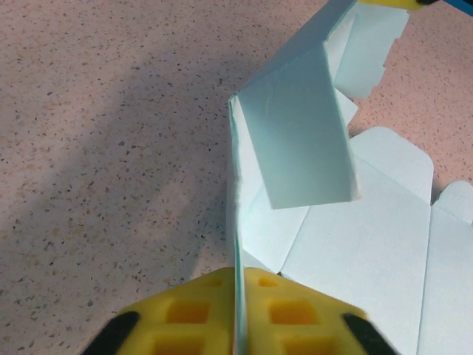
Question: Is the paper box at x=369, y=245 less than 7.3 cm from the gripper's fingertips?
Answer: no

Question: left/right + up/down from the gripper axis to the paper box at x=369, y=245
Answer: right 9.7 cm, down 7.1 cm

